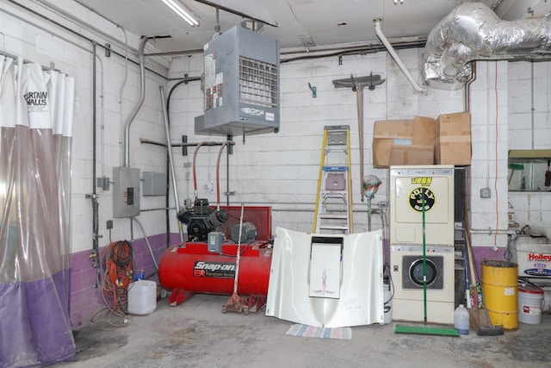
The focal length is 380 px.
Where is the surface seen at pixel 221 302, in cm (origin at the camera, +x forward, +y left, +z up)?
(476, 67, -148)

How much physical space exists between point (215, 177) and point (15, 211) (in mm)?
2832

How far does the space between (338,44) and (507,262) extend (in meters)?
3.39

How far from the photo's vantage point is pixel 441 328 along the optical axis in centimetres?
390

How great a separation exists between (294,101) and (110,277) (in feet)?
10.7

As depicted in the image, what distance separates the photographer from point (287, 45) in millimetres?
5309

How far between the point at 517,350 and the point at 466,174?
1958 mm

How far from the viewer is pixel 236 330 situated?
3.89 m

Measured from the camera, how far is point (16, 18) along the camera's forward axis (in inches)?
131

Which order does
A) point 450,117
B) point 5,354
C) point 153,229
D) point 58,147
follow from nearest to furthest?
point 5,354 < point 58,147 < point 450,117 < point 153,229

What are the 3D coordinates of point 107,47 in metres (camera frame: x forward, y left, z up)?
(4.43, 1.95, 1.58)

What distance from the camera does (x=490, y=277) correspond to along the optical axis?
4.00 meters

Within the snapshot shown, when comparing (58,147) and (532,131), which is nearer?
(58,147)

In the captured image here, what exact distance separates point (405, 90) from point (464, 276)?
2.39m

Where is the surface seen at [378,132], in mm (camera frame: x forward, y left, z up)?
(4594, -1236, 621)

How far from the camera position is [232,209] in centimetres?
527

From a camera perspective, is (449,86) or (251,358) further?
(449,86)

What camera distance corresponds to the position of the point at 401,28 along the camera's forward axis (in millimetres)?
4676

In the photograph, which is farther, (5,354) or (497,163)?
(497,163)

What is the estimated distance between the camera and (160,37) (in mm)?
4965

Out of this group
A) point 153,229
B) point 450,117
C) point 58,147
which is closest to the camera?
point 58,147

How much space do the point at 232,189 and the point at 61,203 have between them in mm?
2497

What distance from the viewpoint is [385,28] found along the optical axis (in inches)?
183
